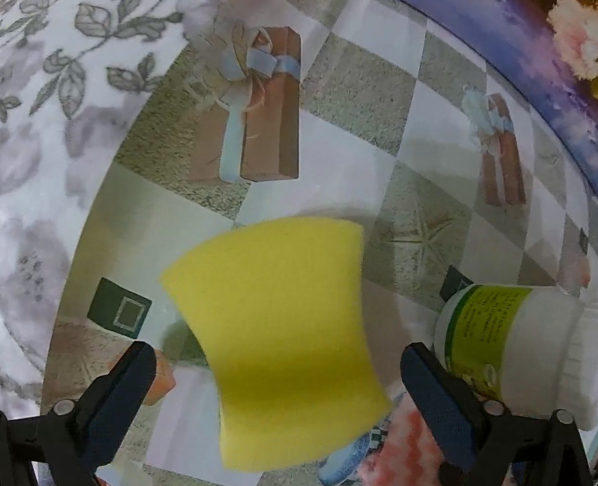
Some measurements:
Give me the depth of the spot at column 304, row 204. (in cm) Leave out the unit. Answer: 13.5
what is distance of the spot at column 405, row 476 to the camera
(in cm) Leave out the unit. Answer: 10.8
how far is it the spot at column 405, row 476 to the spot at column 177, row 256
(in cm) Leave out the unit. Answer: 15.3
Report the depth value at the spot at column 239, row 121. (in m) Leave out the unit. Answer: 0.126
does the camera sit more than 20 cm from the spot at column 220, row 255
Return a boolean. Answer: False
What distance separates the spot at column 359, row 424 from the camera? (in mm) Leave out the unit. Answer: 106
